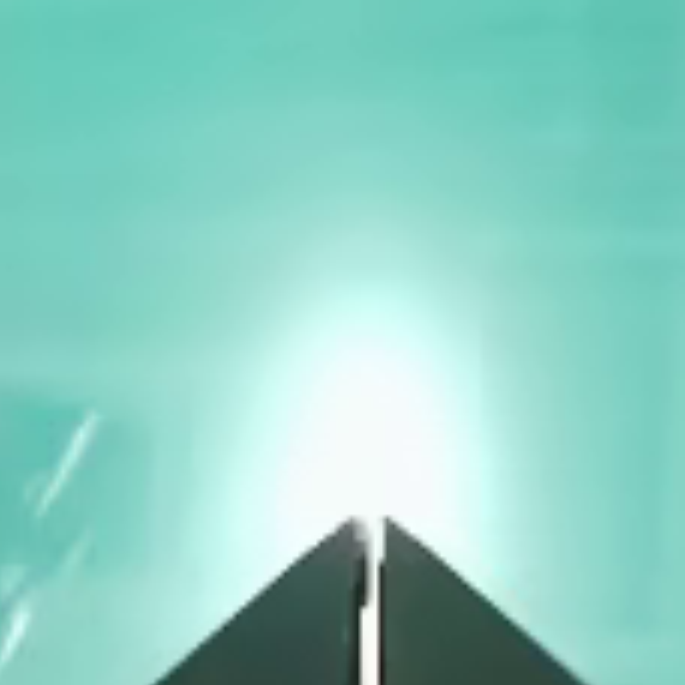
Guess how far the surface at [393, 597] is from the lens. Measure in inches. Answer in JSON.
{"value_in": 5.5}
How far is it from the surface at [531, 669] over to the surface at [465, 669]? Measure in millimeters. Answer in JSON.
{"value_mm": 6}
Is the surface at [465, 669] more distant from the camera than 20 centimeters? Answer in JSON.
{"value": false}
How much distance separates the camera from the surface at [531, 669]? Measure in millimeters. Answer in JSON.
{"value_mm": 122}
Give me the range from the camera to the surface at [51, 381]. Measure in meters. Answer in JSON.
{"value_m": 0.407}
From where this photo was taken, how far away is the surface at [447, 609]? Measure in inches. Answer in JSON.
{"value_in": 5.3}
